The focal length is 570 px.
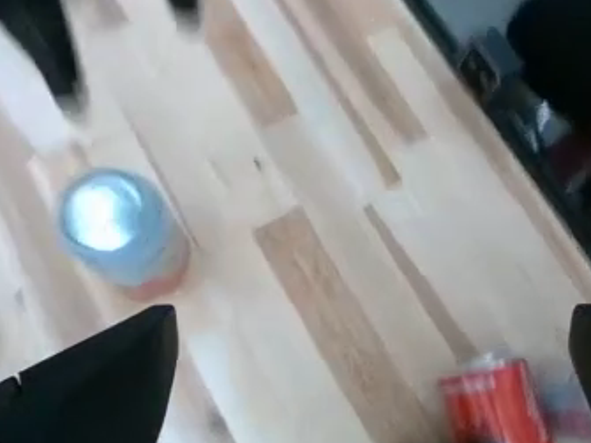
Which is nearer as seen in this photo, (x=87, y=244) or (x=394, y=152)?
(x=87, y=244)

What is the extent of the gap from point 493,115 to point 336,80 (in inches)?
5.65

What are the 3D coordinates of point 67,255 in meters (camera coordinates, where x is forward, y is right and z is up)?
(0.462, -0.180, -0.027)

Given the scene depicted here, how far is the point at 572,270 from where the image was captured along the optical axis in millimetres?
471

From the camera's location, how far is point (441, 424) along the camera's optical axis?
1.403 feet

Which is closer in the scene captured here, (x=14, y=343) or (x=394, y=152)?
(x=14, y=343)

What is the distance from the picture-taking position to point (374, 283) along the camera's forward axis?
46.3 centimetres

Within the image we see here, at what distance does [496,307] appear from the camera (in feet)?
1.505

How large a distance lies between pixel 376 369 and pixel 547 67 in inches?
22.60

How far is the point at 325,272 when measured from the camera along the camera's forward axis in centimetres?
46.4

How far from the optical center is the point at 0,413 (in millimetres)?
66

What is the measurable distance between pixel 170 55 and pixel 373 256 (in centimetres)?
25.7

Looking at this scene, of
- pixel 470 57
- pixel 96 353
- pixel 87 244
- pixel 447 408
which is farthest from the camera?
pixel 470 57

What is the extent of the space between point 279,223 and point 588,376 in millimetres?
384

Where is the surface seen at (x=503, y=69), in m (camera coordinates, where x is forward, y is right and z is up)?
(0.466, 0.172, 0.125)

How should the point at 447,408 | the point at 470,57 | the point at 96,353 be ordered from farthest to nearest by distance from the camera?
the point at 470,57 > the point at 447,408 > the point at 96,353

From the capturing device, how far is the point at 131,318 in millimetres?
101

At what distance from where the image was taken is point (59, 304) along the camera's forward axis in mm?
449

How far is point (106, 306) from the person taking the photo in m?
0.450

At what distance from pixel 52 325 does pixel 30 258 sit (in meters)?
0.058

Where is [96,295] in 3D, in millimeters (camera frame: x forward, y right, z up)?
(453, -155, -58)

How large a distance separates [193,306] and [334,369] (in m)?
0.121

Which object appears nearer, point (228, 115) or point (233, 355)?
point (233, 355)
